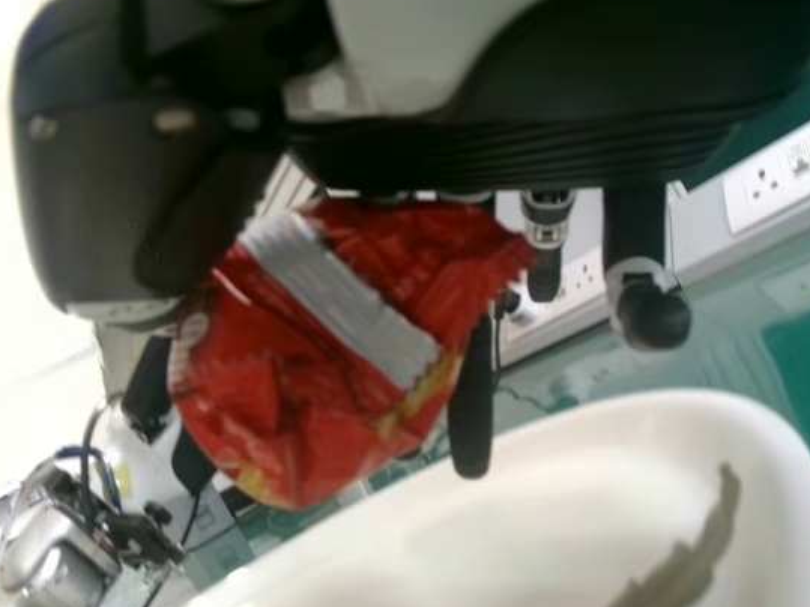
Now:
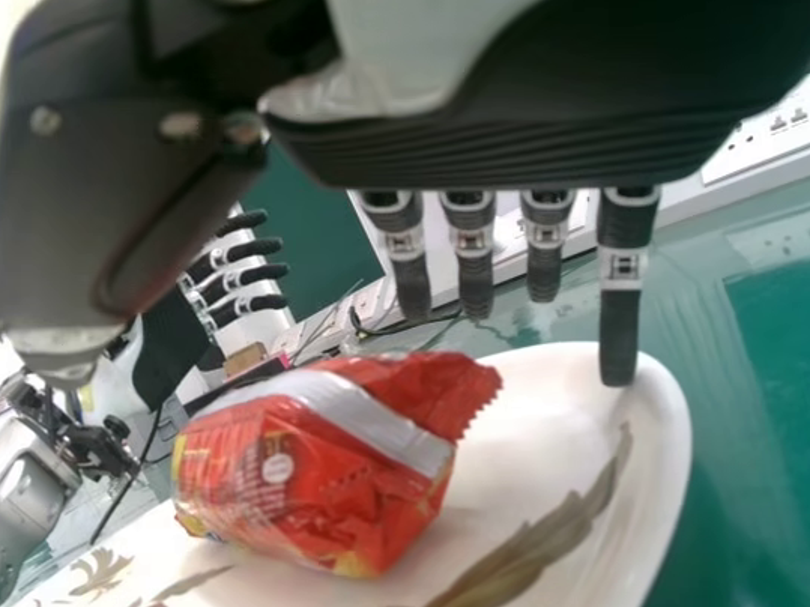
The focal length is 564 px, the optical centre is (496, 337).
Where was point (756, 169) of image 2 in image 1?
[784, 213]
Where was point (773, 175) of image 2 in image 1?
[801, 217]
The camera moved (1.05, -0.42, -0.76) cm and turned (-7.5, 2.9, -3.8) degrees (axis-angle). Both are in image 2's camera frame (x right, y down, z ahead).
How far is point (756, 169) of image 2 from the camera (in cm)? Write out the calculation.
Match in image 1: (784, 213)
Lens distortion: too large to triangulate
Depth by eye ≈ 51.7 cm
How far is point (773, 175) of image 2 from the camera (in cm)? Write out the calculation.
Match in image 1: (801, 217)
Lens distortion: too large to triangulate
Depth by eye ≈ 49.9 cm
